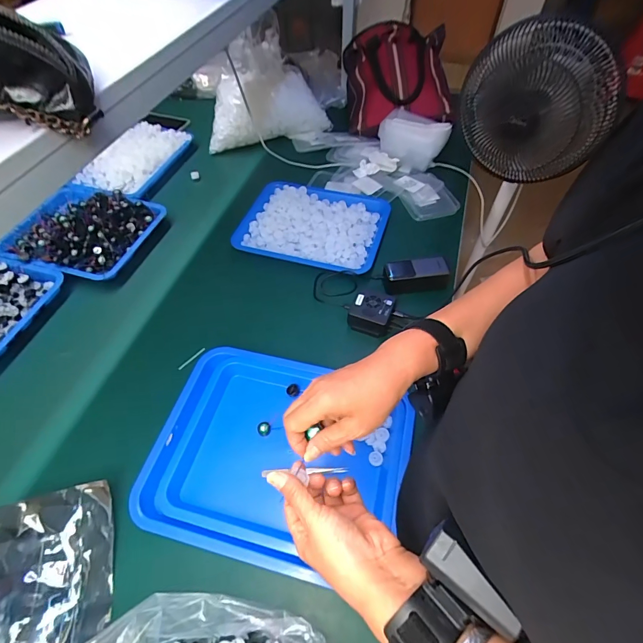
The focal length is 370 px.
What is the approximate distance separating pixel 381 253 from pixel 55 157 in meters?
0.613

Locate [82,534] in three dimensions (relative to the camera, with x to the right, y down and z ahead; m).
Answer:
(-0.336, 0.300, 0.517)

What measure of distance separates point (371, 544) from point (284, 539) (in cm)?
25.1

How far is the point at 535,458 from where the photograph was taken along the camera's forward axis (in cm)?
21.3

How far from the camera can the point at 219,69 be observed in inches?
40.64

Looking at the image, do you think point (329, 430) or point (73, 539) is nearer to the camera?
point (329, 430)

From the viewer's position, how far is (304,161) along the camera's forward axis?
3.214 ft

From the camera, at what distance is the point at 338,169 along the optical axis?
1.013m

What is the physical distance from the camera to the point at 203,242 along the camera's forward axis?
36.76 inches

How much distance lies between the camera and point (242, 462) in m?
0.593

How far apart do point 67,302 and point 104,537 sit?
461mm

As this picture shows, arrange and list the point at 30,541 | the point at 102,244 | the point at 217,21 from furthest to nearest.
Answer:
the point at 102,244, the point at 217,21, the point at 30,541

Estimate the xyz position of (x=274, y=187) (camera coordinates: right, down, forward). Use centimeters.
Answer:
(-11.6, -33.5, 91.5)

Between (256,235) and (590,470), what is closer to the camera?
(590,470)

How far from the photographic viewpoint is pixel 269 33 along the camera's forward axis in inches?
39.02

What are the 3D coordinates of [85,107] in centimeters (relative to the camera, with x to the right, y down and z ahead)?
(-22.8, -20.7, 35.4)

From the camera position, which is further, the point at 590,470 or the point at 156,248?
the point at 156,248

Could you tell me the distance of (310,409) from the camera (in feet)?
1.113

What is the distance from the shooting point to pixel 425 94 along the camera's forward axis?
3.508 ft

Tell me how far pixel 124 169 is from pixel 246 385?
664 millimetres

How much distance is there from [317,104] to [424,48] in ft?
1.142

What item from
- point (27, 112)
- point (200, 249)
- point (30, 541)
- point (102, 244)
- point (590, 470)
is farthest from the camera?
point (200, 249)

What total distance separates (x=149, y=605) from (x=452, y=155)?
43.65 inches
